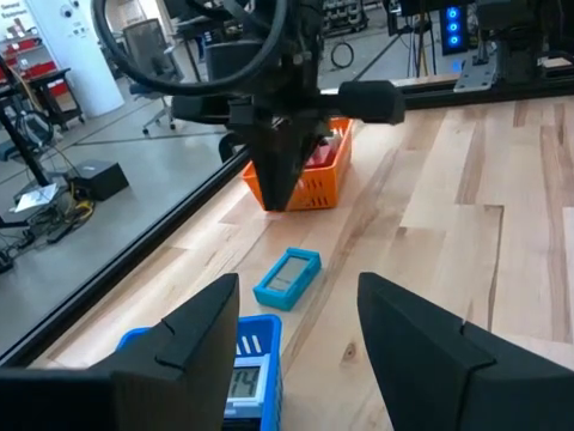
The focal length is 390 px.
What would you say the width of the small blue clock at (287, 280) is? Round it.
0.04m.
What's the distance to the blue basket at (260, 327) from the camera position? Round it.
0.25m.
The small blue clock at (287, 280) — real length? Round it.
0.06m.
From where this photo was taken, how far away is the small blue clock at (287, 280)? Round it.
0.34m.
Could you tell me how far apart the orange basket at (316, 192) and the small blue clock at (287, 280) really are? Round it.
0.13m.
